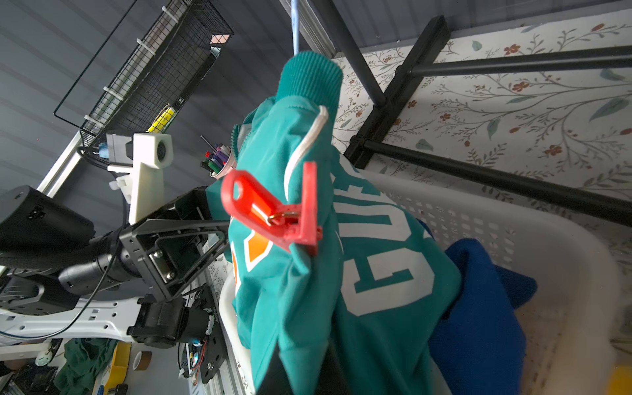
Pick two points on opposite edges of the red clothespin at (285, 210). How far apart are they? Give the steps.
True size ≈ 2.9 cm
Endpoints: (232, 215), (317, 208)
Apparent size = sqrt((317 - 232)^2 + (215 - 208)^2) = 85 px
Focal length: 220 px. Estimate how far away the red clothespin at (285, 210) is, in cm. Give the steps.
Depth = focal length * true size / apparent size = 220 * 2.9 / 85 = 7.5 cm
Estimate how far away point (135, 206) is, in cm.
21.1
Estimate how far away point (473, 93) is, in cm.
34.4
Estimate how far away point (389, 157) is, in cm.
36.4
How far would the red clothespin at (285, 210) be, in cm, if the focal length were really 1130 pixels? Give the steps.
Depth = focal length * true size / apparent size = 1130 * 2.9 / 85 = 38.6 cm
